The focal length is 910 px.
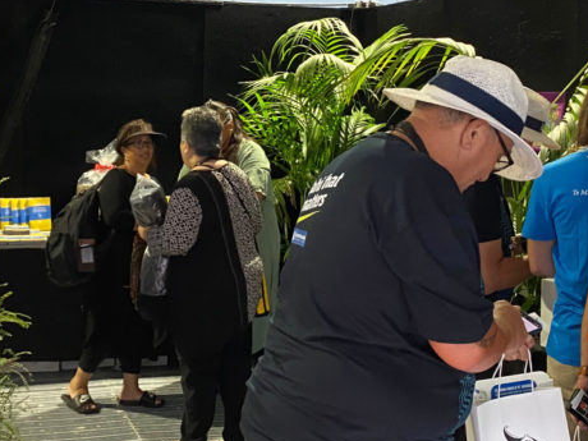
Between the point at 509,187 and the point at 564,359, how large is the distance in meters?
1.34

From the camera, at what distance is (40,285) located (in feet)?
18.0

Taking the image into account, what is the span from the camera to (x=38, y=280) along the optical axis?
547cm

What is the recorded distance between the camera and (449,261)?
168 cm

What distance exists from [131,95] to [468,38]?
232 cm

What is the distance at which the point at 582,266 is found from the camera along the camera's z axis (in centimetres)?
279

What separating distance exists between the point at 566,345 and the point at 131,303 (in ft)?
10.3

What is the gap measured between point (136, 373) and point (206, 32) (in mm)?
2466

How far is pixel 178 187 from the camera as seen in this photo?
4092 millimetres

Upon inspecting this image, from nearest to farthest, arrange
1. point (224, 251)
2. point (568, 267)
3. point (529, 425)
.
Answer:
point (529, 425), point (568, 267), point (224, 251)

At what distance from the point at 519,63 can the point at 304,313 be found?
11.0ft

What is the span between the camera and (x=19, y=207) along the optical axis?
563 centimetres

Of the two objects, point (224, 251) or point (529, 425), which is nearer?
point (529, 425)

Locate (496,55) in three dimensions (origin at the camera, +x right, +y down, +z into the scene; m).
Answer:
(1.09, -0.90, 4.96)

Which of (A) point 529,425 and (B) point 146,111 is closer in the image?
(A) point 529,425

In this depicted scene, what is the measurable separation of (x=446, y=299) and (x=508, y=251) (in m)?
1.69

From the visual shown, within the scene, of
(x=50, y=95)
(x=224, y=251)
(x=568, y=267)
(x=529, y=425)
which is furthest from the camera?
(x=50, y=95)

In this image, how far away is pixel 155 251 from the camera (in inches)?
162

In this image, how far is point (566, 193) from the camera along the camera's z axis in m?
2.77

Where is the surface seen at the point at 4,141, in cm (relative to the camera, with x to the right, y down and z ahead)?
(-193, -52, 587)

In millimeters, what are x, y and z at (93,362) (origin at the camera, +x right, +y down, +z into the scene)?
(-1100, 774, 4989)

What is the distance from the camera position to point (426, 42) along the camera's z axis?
4338 mm

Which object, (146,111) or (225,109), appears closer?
(225,109)
